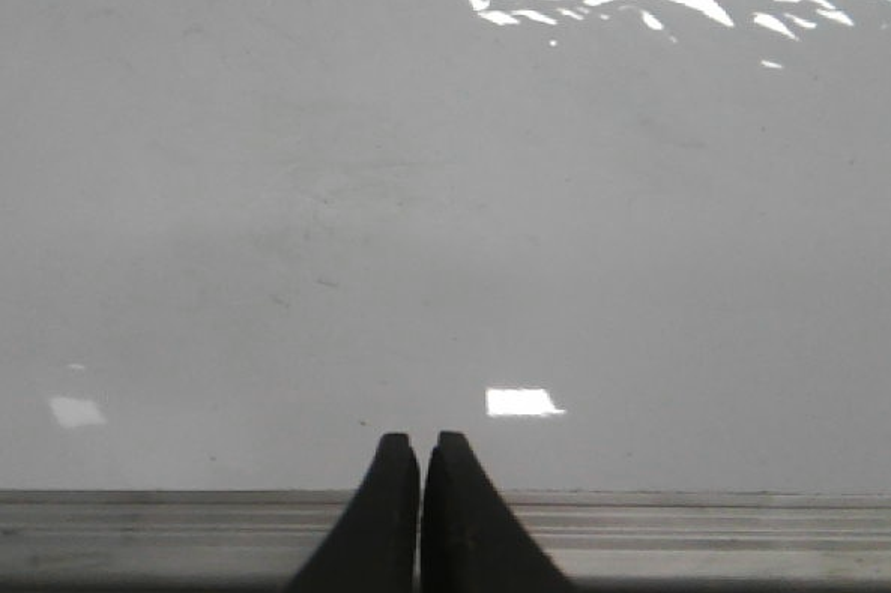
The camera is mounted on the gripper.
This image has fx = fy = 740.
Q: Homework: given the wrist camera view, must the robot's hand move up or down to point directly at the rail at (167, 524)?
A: down
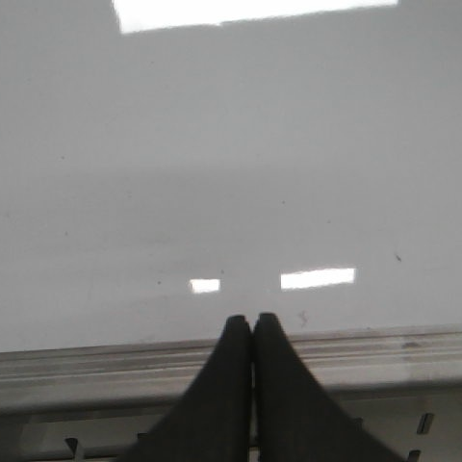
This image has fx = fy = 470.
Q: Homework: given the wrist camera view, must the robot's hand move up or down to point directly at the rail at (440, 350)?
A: down
